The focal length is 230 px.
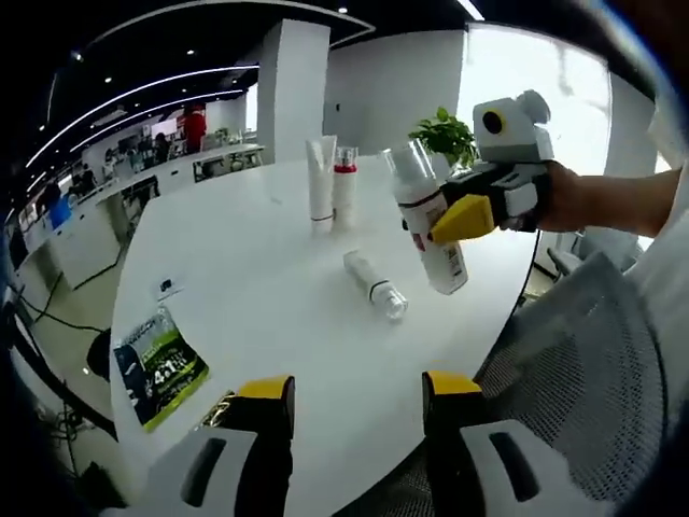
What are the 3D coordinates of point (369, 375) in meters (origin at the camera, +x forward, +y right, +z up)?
(0.209, 0.014, -0.102)

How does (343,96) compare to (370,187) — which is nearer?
(370,187)

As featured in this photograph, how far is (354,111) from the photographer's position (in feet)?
8.815

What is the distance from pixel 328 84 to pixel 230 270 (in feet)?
12.633

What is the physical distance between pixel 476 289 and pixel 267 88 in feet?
9.885

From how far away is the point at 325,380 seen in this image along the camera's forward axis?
0.202 meters

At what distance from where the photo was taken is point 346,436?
15.8cm

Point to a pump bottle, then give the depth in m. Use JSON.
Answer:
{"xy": [345, 185], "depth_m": 0.394}

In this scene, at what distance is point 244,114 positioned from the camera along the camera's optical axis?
13.119 feet

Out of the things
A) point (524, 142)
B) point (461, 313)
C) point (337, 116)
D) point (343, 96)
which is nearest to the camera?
point (524, 142)

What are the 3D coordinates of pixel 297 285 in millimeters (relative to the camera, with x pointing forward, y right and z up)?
(308, -80, -18)

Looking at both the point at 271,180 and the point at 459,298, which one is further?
the point at 271,180

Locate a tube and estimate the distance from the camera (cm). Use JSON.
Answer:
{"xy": [320, 183], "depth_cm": 36.1}

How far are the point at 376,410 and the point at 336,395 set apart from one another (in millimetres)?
40

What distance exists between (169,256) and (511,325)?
0.611 metres

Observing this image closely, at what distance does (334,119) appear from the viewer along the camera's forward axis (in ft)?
9.749

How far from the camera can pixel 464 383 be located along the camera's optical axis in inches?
3.38

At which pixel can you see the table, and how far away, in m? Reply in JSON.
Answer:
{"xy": [258, 291], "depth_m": 0.293}

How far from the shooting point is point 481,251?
1.416 ft

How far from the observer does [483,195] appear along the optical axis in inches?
5.38
